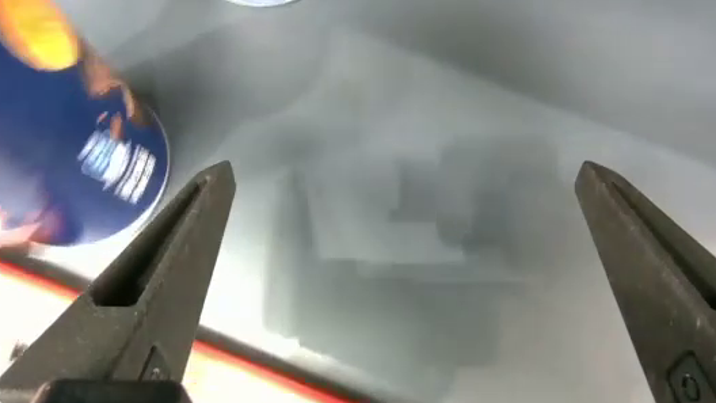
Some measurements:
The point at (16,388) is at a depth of 2.6 in.
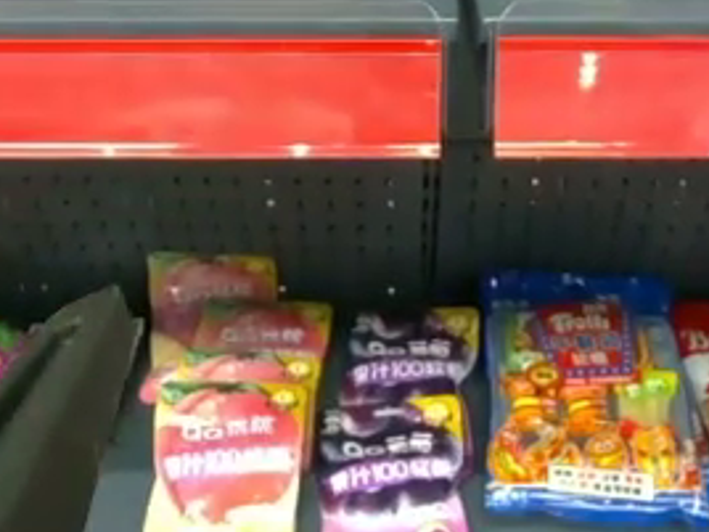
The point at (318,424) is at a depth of 26.4 in.
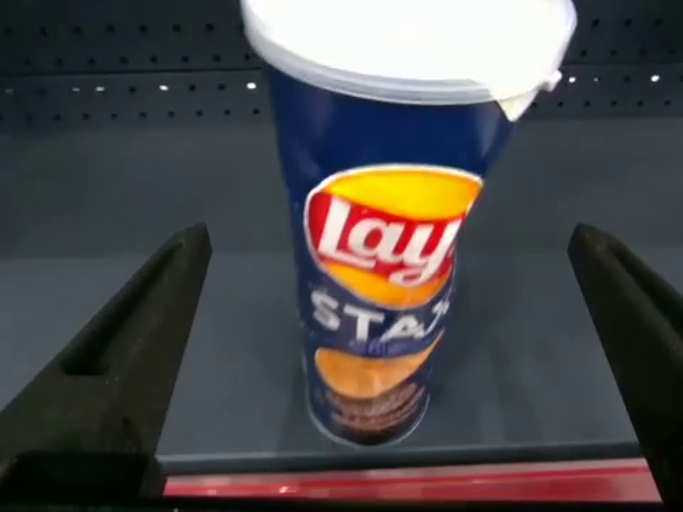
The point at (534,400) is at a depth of 9.8 in.
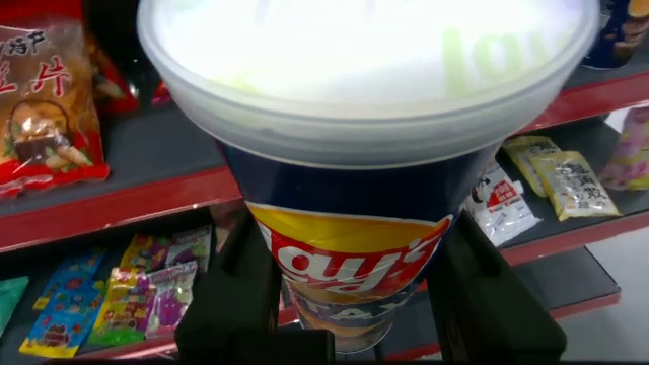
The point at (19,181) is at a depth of 14.6 in.
